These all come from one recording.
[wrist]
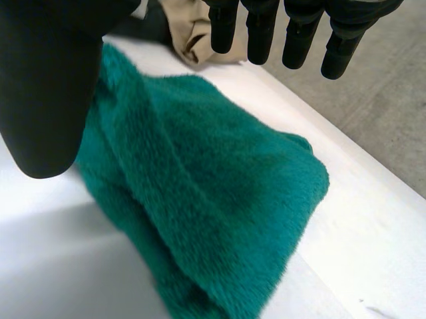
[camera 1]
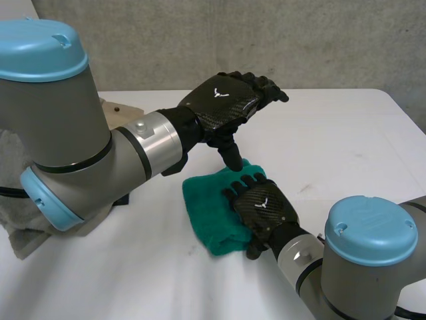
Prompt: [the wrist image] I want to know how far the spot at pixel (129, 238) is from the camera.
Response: ~6.2 inches

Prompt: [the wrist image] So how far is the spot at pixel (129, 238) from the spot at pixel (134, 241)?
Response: ~0.2 inches

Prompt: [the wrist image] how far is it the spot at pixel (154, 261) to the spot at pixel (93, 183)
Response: ~2.5 inches

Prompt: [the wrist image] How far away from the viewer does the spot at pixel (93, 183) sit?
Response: ~6.6 inches

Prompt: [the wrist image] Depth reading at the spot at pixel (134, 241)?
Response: ~6.1 inches

